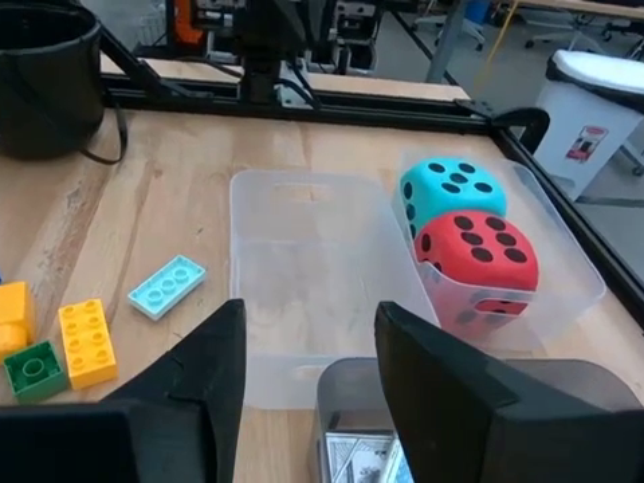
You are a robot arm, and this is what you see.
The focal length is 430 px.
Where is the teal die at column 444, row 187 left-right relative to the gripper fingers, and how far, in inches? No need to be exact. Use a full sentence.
To line the gripper up with the teal die at column 444, row 187, it needs to move 6 in right.

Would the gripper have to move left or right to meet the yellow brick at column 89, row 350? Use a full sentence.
To reach the yellow brick at column 89, row 350, the hand has to go left.

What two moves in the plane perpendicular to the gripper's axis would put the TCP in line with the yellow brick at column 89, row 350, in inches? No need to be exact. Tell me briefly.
You'd move 6 in left and 5 in down.

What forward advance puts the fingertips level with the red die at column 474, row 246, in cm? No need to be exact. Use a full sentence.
Ignoring sideways offset, the red die at column 474, row 246 is ahead of the fingertips along the gripper's pointing direction by 22 cm.

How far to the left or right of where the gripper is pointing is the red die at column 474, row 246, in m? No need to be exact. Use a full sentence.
The off-center distance of the red die at column 474, row 246 from the gripper centerline is 0.15 m right.

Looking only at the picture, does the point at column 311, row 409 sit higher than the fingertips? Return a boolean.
False.

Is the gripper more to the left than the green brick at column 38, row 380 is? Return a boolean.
false

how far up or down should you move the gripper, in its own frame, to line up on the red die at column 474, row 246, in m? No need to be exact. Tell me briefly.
Move the gripper 0.07 m down.

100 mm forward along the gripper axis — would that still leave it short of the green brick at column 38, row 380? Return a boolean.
true

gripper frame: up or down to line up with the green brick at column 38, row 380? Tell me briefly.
Move the gripper down.

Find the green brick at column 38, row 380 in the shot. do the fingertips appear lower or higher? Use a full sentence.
The fingertips are higher in the shot.

